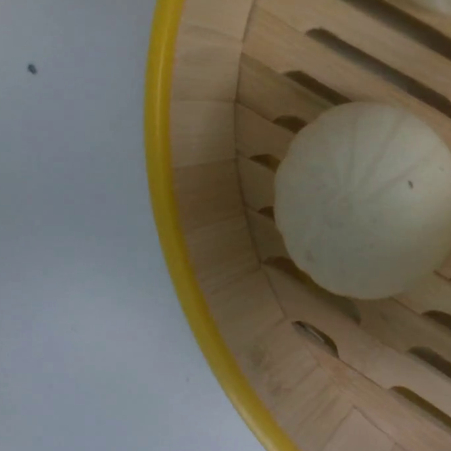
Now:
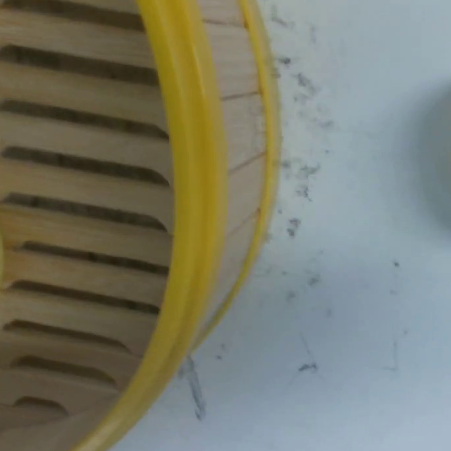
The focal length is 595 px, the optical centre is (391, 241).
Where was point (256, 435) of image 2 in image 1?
out of view
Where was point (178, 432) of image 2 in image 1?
out of view
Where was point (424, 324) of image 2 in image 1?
out of view
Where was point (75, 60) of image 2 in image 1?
out of view
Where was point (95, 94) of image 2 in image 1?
out of view
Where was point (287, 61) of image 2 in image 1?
out of view
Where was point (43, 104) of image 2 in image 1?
out of view
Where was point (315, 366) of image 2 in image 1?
out of view
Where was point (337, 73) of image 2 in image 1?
out of view
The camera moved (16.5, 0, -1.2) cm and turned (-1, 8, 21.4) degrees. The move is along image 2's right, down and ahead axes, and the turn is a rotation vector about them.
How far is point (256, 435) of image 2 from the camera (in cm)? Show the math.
In image 1: out of view, so can't triangulate
Estimated depth ≈ 23.3 cm
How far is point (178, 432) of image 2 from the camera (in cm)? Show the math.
In image 1: out of view, so can't triangulate
Estimated depth ≈ 23.7 cm
